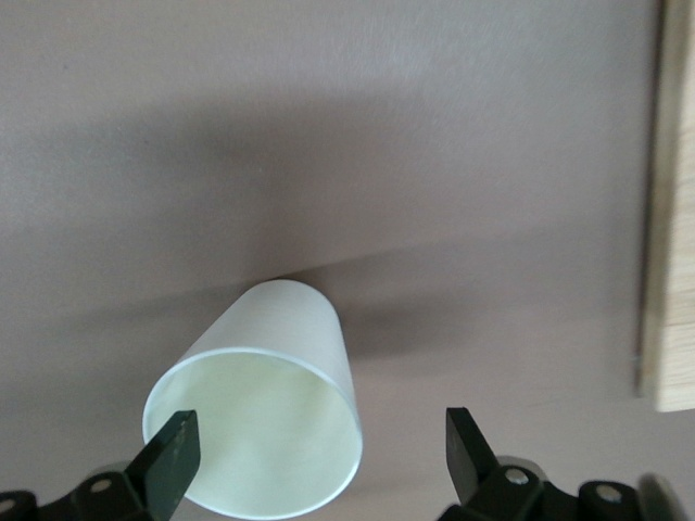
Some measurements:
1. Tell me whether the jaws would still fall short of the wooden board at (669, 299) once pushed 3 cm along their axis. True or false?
true
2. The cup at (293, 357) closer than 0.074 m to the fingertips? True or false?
true
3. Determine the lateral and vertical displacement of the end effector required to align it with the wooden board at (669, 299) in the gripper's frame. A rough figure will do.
right: 17 cm and up: 4 cm
